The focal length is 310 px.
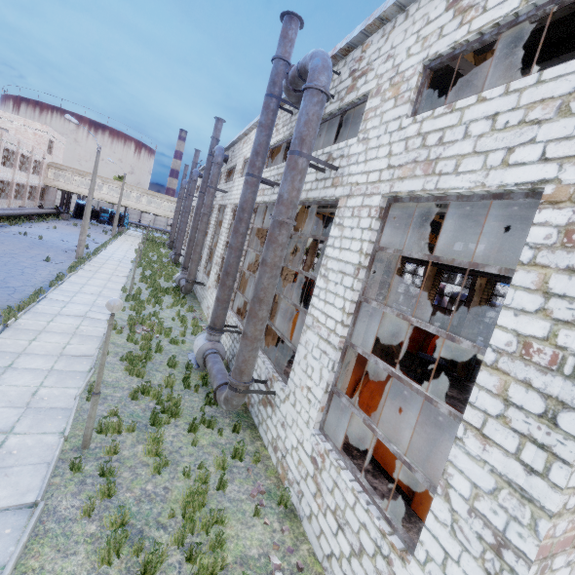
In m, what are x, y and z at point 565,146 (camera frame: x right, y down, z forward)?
(3.12, -1.58, 3.43)

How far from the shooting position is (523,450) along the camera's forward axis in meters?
3.29

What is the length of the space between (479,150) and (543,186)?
1156 mm

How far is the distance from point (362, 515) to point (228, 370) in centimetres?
833

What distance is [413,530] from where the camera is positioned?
261 inches

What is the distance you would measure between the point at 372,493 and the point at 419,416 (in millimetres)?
3192

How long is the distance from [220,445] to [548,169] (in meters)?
8.66

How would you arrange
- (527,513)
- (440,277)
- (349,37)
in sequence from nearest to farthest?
1. (527,513)
2. (349,37)
3. (440,277)

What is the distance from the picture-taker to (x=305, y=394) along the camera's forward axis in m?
7.35

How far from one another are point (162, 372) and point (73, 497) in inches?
211

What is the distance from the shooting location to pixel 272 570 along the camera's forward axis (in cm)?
550

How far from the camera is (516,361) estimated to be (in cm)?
350

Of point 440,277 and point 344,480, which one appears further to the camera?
point 440,277

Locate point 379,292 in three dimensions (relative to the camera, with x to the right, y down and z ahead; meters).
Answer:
(6.76, 0.37, 22.78)

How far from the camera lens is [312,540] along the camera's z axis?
6.16 m

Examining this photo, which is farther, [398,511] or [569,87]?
[398,511]

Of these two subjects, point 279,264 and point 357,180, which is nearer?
point 357,180

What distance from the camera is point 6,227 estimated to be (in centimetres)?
2959

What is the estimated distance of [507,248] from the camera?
2161 centimetres

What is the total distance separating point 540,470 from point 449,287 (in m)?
54.6

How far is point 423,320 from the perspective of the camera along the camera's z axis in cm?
2682

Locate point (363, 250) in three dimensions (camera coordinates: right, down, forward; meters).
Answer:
(1.56, -0.76, 6.38)

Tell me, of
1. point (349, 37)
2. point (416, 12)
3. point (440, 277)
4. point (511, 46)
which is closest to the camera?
point (416, 12)
